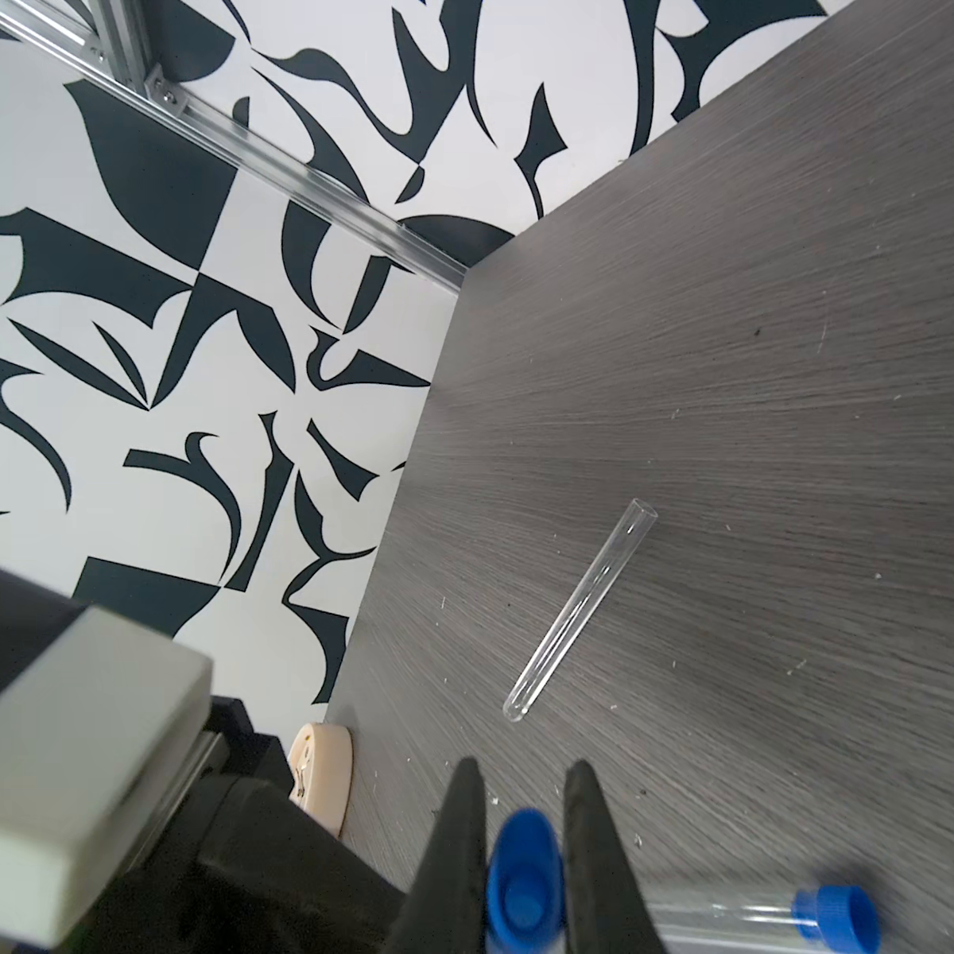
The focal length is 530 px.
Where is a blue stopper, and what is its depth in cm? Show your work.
Position in the image: (524, 883)
Edge pixels: (487, 882), (562, 880)
Apparent size = √((562 − 487)² + (882 − 880)²) = 75 px
Actual size ≈ 1.0 cm
Distance from the camera = focal length × actual size ÷ apparent size = 530 × 1.0 ÷ 75 = 7.1 cm
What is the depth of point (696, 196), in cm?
35.0
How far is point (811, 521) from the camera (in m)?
0.21
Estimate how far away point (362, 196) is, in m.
0.66
